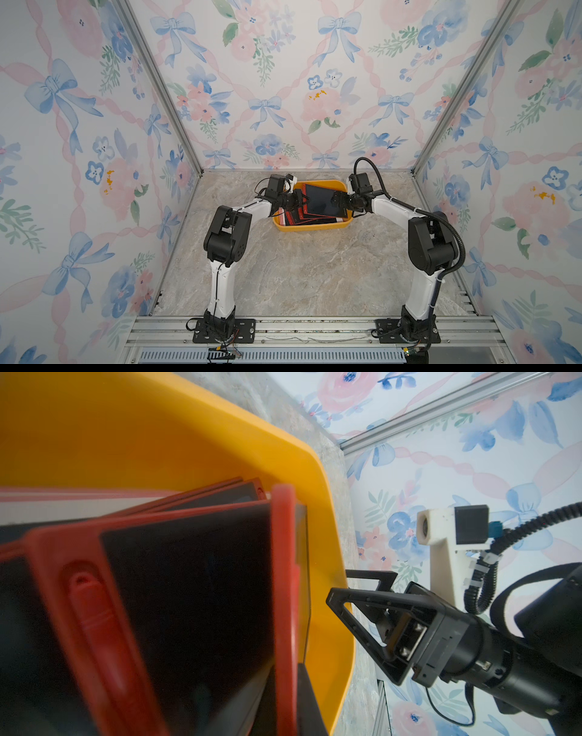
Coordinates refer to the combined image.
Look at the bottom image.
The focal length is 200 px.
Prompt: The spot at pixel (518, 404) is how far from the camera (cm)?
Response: Around 45.5 cm.

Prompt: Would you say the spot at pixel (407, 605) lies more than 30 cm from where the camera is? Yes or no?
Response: No.

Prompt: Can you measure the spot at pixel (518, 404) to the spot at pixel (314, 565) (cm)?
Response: Around 61.4 cm.

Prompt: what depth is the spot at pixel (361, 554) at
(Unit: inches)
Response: Around 26.7 in.

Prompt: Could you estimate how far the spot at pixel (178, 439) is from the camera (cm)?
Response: Around 11.2 cm.

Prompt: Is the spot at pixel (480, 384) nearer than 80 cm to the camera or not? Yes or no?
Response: Yes.

